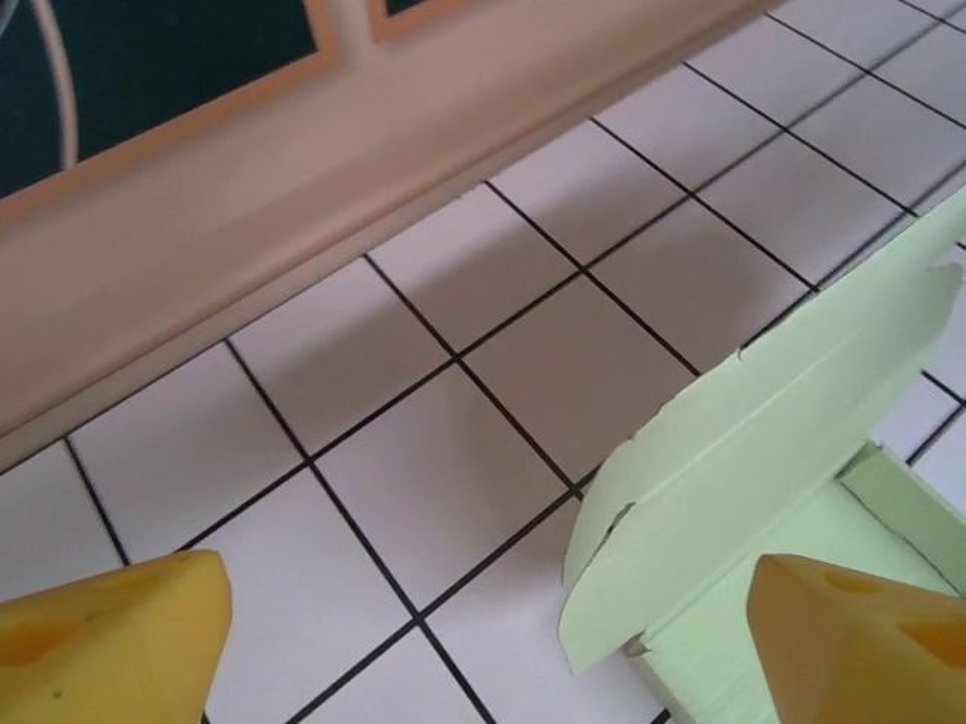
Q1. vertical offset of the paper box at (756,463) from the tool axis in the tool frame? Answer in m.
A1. down by 0.054 metres

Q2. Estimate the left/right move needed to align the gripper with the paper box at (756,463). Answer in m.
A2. right by 0.097 metres

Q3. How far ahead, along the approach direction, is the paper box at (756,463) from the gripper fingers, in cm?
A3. about 10.7 centimetres

